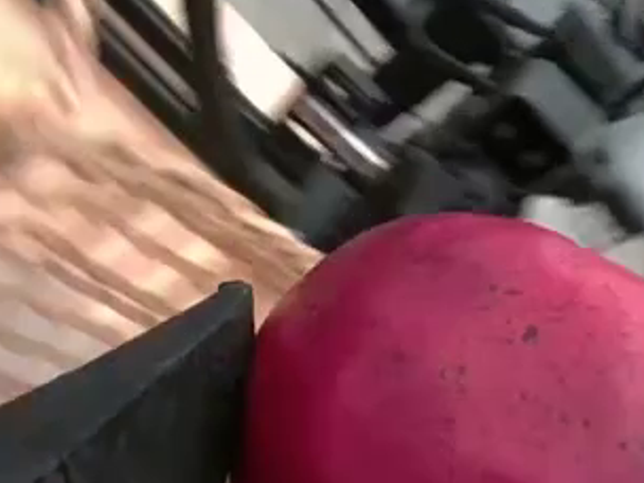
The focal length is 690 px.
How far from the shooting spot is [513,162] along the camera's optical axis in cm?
31.0

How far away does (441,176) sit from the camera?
0.989 feet

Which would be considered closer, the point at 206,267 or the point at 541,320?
the point at 541,320

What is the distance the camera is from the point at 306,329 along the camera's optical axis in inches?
3.61

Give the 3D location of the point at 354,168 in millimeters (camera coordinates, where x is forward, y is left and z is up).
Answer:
(317, -16, 34)

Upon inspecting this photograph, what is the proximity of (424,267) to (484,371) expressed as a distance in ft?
0.054

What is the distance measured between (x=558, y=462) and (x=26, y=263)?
0.268 metres

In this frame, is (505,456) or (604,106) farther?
(604,106)

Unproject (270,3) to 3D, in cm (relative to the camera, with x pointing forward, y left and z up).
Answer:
(73.0, 5.4, 25.4)

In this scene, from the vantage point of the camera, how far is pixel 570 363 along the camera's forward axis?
0.253 ft

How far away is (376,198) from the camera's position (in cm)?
30.6

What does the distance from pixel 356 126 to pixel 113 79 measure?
0.891 ft

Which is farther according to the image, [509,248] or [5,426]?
[509,248]

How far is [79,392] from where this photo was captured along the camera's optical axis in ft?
0.244

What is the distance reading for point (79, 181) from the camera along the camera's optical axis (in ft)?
0.836

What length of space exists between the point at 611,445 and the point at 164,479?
1.96 inches

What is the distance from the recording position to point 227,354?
0.096 m

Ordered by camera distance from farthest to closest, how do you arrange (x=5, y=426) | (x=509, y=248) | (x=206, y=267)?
(x=206, y=267)
(x=509, y=248)
(x=5, y=426)

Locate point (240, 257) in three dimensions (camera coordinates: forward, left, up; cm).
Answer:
(28.9, 3.2, -0.6)

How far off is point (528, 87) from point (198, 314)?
0.743 feet

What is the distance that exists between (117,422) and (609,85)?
0.294 metres

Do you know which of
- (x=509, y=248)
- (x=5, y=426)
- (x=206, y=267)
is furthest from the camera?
(x=206, y=267)

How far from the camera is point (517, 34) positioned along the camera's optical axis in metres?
0.361
